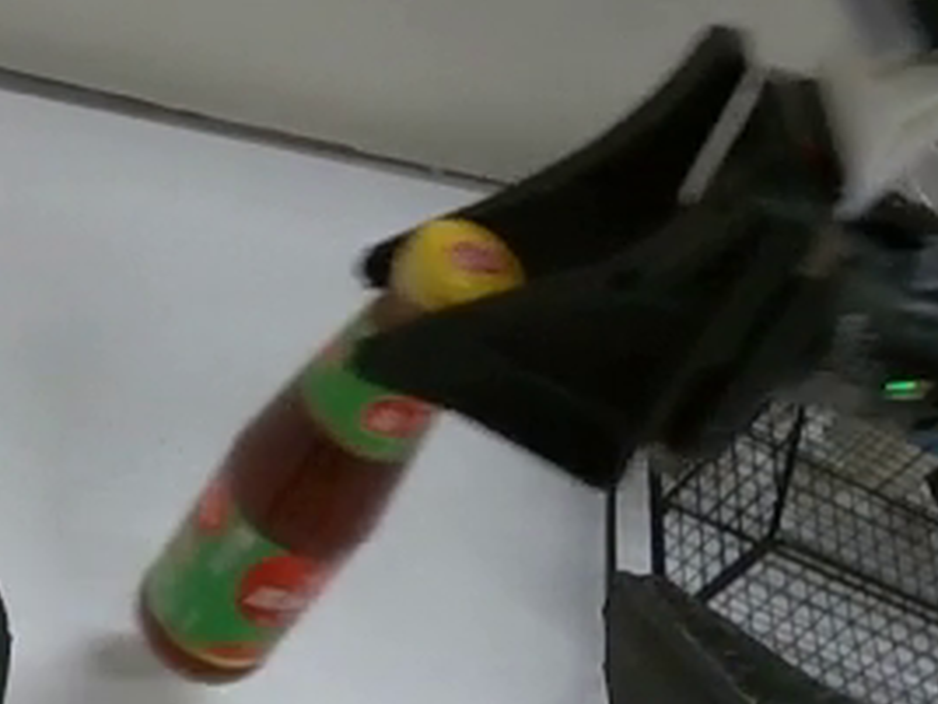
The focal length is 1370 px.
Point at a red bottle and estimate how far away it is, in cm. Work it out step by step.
Pixel: (302, 485)
Opposite edges: (269, 399), (390, 499)
Size in the image = √((390 - 269)² + (499 - 399)²) = 157 px
Actual size ≈ 4.8 cm
Distance = focal length · actual size / size in the image = 1370 · 4.8 / 157 = 41.9 cm
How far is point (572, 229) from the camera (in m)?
0.379
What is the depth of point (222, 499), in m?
0.431
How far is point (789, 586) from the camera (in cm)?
70.0
